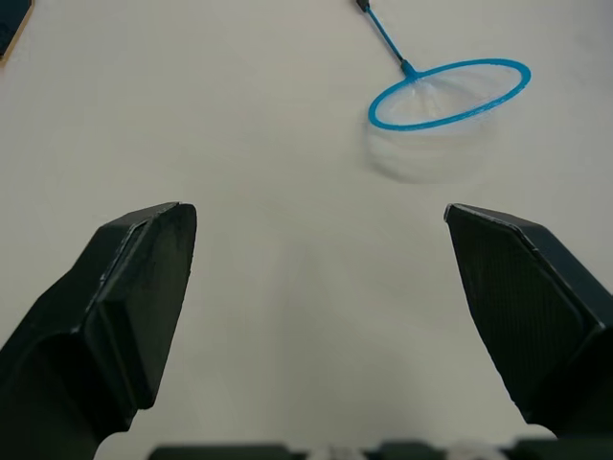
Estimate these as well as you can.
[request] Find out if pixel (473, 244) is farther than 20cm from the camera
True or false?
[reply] false
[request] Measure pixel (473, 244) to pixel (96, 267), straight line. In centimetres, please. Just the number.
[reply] 7.6
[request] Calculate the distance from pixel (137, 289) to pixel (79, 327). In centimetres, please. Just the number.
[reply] 1.0
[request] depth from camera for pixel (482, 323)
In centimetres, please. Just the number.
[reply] 8.1
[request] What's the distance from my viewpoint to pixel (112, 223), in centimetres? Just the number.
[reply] 7.3
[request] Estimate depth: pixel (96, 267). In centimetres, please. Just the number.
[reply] 6.1
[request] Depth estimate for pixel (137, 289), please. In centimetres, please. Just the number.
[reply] 6.1
